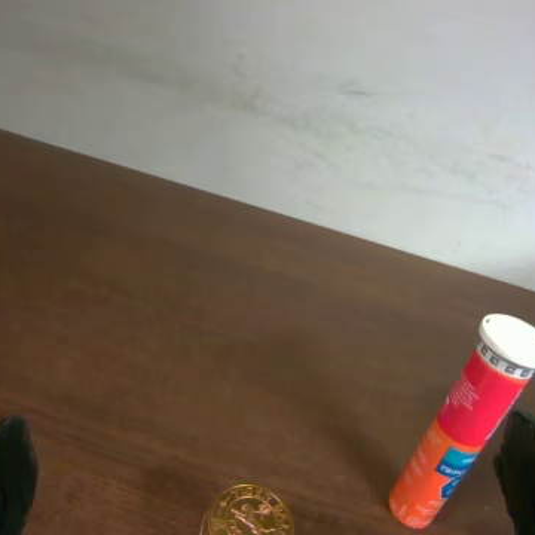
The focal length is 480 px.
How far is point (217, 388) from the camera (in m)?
0.342
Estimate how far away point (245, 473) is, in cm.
28.6
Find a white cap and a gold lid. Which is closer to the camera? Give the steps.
White cap: at (516, 341), depth ≈ 21.4 cm
Gold lid: at (248, 511), depth ≈ 26.1 cm
Compare the depths: 21.4 < 26.1
Answer: white cap
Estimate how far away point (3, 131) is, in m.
0.664
